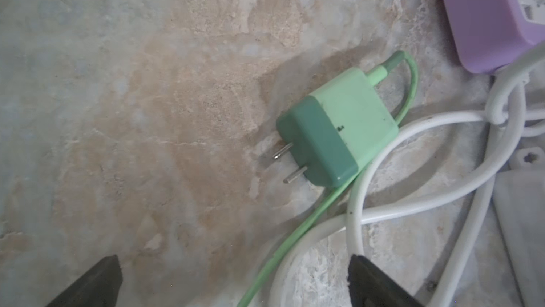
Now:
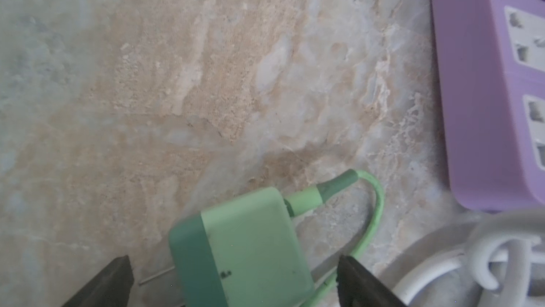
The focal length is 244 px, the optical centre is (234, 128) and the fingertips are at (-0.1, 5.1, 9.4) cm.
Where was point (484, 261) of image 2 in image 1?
[502, 101]
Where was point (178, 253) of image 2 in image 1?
[303, 121]
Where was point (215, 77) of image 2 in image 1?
out of view
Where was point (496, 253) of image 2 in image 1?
[509, 95]
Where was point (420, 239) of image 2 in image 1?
[442, 103]
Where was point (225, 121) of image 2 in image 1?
[284, 33]
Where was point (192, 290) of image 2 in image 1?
[320, 143]
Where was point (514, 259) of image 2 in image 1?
[515, 100]
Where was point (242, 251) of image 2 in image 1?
[348, 111]
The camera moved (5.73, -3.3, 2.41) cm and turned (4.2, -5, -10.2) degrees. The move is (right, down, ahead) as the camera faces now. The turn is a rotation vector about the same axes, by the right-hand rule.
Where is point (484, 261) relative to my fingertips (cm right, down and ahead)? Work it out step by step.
Same point in image 1: (502, 101)
Lens distortion: small, but non-square pixels can throw off triangulation
Depth by eye ≈ 11.8 cm
Right of the camera ≈ 12.2 cm
Down from the camera ≈ 6.0 cm
From the fingertips = (right, down, depth) - fingertips = (12.2, 6.0, 11.8) - (-0.1, 5.1, 9.4) = (12.3, 0.9, 2.4) cm
Would the fingertips close on that exact spot? no
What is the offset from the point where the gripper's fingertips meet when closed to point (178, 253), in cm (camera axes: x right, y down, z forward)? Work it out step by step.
Same point in image 1: (303, 121)
Lens distortion: small
With the camera's turn undone = (303, 121) rotated by (-4.2, 5, 10.2) degrees = (325, 154)
Disparity in x = 325 - 178 = 147 px
Pixels from centre = 325 - 234 = 91 px
Depth = (focal length * move right - pixels from centre * move ahead) / disparity = (244 * 5.73 - 91 * 2.41) / 147 = (1398.12 - 219.31) / 147 = 1178.81 / 147 = 8.0 cm
Right of the camera ≈ -1.8 cm
Down from the camera ≈ 3.8 cm
From the fingertips = (right, down, depth) - fingertips = (-1.8, 3.8, 8.0) - (-0.1, 5.1, 9.4) = (-1.7, -1.3, -1.4) cm
Would the fingertips close on that exact spot? maybe
